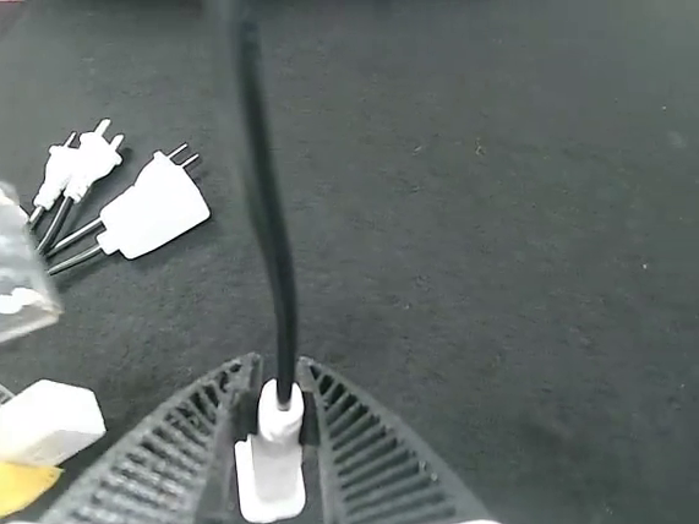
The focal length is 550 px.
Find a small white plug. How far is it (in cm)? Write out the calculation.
Pixel: (99, 158)
Endpoints: (78, 148), (103, 175)
Span in the image = √((103 - 78)² + (175 - 148)²) = 37 px
Actual span ≈ 2.0 cm
Distance = focal length × actual span / span in the image = 550 × 2.0 / 37 = 29.7 cm
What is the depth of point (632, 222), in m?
0.25
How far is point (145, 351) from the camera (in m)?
0.25
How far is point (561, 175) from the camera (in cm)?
27.3
